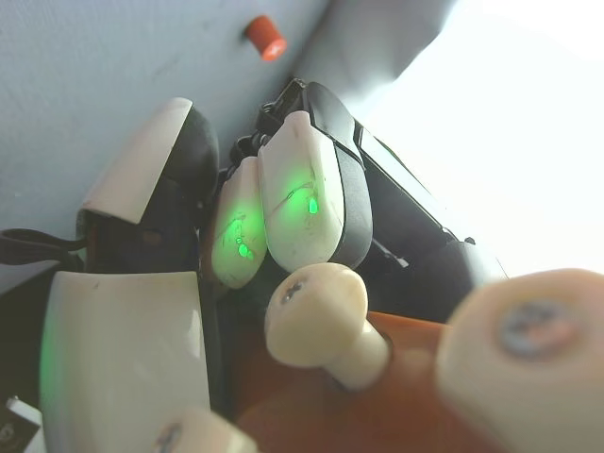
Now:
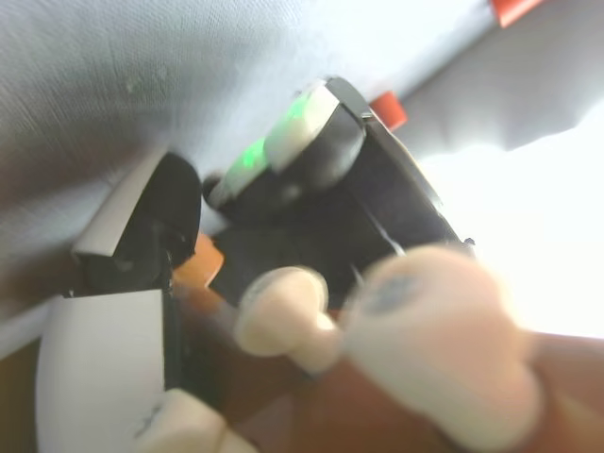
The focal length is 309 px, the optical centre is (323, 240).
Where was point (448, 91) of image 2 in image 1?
[340, 28]
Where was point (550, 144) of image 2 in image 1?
[431, 63]
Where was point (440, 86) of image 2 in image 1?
[333, 25]
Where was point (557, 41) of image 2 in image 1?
out of view
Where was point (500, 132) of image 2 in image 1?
[387, 59]
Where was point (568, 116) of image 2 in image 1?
[434, 27]
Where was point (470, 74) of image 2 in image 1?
[353, 7]
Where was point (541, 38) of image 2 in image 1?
out of view
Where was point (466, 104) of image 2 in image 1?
[356, 37]
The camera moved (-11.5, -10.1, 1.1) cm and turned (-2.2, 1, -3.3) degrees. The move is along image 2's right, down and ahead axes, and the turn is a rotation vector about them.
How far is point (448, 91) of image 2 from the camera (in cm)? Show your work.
Same point in image 1: (340, 28)
Lens distortion: small
Without the rotation = (340, 28) rotated by (2.2, -1, 3.3) degrees = (348, 12)
Shift in x = 348 - 448 = -100 px
Pixels from centre = 348 - 323 = 25 px
Depth = (focal length · move right - pixels from centre · move ahead) / shift = (309 · (-11.5) - 25 · 1.1) / (-100) = (-3553.5 - 27.5) / (-100) = -3581 / (-100) = 35.8 cm
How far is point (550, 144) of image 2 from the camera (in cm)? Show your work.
Same point in image 1: (431, 63)
Lens distortion: small
Without the rotation = (431, 63) rotated by (2.2, -1, 3.3) degrees = (438, 55)
Shift in x = 438 - 550 = -112 px
Pixels from centre = 438 - 323 = 115 px
Depth = (focal length · move right - pixels from centre · move ahead) / shift = (309 · (-11.5) - 115 · 1.1) / (-112) = (-3553.5 - 126.5) / (-112) = -3680 / (-112) = 32.9 cm
